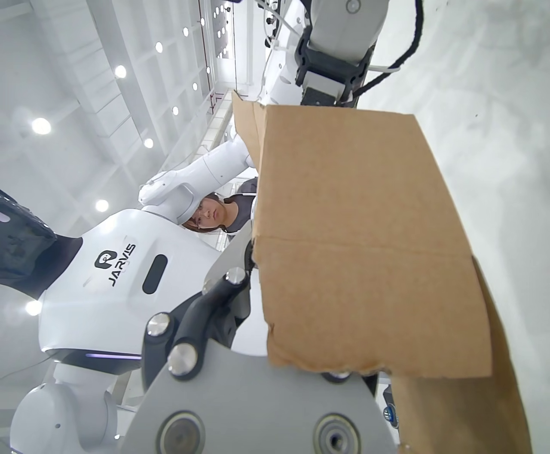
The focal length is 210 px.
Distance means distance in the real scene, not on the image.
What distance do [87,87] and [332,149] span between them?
17.672 ft

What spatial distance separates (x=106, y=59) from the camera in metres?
3.81

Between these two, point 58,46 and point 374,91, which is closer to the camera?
point 374,91

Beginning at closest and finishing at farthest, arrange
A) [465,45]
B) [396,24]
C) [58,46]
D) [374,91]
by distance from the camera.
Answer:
[465,45]
[396,24]
[374,91]
[58,46]

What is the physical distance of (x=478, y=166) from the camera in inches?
7.47

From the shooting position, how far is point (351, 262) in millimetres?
65

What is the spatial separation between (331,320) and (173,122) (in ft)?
21.71

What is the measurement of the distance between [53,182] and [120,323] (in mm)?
4697

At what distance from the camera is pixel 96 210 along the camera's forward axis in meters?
4.01

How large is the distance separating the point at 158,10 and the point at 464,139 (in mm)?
6889

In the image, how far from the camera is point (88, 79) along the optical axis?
355.0cm

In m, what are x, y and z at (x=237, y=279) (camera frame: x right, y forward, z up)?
(-0.012, 0.081, -0.024)

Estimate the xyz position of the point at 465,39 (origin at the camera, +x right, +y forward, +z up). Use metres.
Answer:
(0.223, 0.196, 0.198)

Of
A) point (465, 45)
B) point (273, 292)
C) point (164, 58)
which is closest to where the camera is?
point (273, 292)

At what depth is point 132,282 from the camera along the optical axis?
313 millimetres

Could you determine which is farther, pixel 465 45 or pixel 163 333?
pixel 465 45

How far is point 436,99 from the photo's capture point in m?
0.25

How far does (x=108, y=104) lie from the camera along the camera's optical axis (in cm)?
396.8

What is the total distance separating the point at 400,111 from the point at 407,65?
0.07 meters

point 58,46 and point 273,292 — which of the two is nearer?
point 273,292

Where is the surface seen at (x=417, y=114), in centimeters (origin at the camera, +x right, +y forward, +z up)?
(22.3, 28.8, 15.3)

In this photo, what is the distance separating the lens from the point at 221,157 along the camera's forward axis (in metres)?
0.54

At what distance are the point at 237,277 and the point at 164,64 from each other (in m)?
6.69
